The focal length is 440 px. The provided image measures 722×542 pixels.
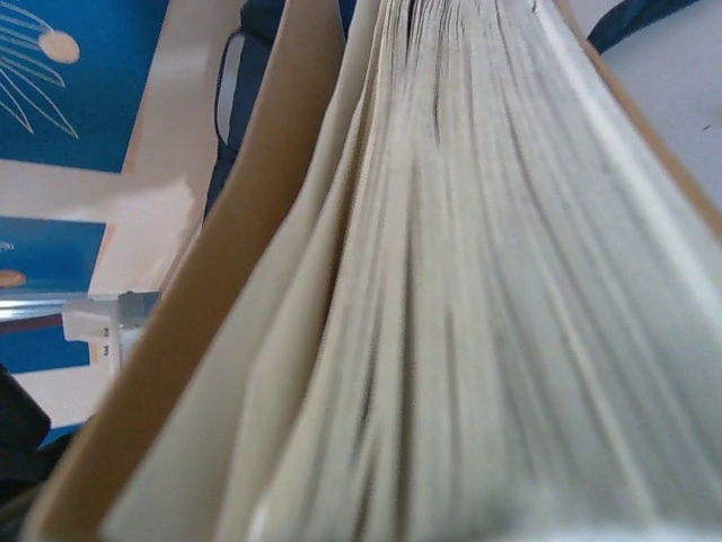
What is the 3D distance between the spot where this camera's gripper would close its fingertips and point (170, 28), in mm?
530

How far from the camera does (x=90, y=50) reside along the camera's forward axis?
1.554 ft

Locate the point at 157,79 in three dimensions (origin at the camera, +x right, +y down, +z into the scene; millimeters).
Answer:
(-242, -230, 528)

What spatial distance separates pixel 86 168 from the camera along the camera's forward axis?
615 mm

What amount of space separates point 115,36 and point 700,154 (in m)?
0.534

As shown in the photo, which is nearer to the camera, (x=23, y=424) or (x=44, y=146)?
(x=23, y=424)

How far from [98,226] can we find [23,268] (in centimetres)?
17.0

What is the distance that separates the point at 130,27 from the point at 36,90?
5.34 inches

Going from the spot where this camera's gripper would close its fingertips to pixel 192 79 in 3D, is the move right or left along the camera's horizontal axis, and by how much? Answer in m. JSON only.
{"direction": "left", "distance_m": 0.206}

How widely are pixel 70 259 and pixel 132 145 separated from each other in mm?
307

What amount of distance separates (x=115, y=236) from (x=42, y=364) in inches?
11.61

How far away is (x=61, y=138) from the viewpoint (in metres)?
0.559

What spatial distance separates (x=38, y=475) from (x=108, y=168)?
0.490m

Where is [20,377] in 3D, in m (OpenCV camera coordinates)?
(-0.610, 0.192, 0.792)

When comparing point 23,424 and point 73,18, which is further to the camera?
point 73,18

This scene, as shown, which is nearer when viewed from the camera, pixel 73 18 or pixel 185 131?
pixel 73 18

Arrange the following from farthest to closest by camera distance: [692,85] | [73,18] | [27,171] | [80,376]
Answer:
[80,376], [27,171], [73,18], [692,85]

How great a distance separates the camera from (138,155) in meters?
0.621

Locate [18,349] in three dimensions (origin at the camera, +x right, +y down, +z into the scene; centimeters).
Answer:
(-62.9, 14.5, 81.1)

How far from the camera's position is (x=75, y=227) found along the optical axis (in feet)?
2.340

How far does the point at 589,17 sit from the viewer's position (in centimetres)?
24.3

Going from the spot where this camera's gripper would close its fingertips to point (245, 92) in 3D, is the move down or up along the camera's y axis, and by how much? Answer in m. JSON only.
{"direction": "up", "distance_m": 0.213}

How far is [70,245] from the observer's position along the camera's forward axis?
0.749 m

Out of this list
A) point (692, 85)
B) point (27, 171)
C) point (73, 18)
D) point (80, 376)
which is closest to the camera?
point (692, 85)

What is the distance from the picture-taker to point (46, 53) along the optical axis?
0.464m

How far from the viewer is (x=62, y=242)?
734mm

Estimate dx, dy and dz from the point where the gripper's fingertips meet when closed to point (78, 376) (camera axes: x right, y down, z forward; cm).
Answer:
(-54.0, 16.9, 75.0)
